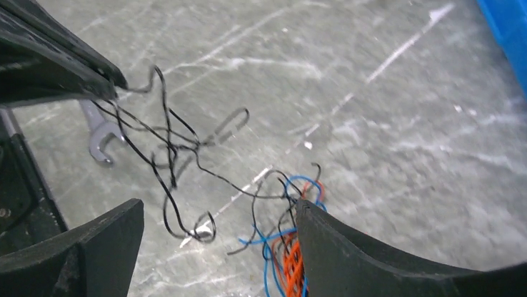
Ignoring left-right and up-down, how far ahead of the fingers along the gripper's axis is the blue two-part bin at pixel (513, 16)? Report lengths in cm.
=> Approximately 13.5 centimeters.
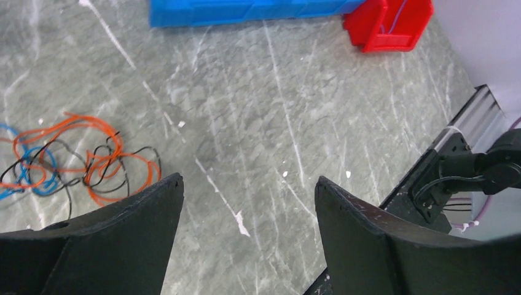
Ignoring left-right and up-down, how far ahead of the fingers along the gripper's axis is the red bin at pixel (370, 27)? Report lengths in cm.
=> Approximately 31.1 centimeters.
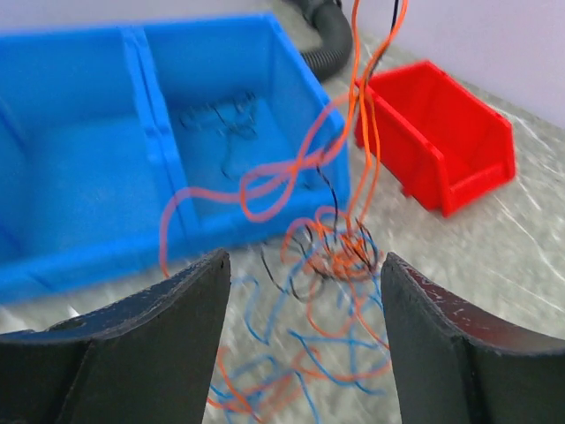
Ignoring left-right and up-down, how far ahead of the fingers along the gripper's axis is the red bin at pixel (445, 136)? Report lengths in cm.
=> Approximately 31.1 centimeters.
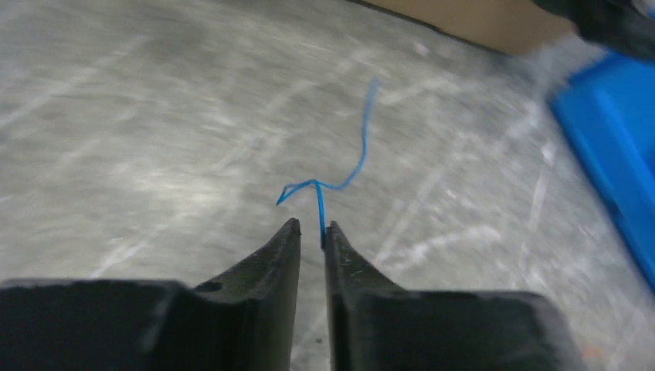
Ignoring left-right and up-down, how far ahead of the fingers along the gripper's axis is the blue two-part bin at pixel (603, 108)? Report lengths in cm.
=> Approximately 16.8 centimeters.
